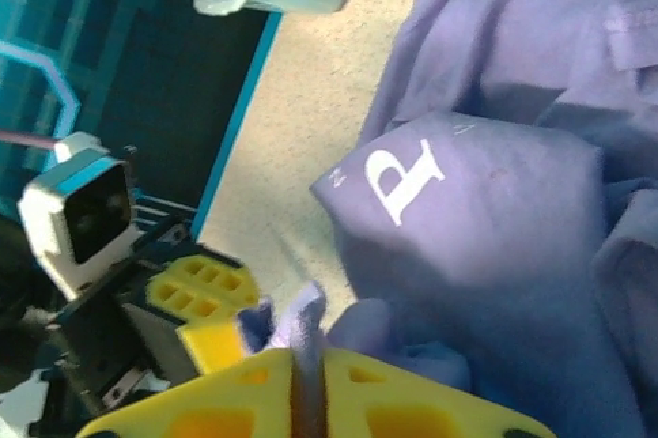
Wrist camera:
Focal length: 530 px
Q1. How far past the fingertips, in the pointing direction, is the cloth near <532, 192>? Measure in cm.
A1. Something like 10.5 centimetres.

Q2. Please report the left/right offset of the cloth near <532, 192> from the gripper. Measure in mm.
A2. 84 millimetres to the right to line up with the cloth near <532, 192>.

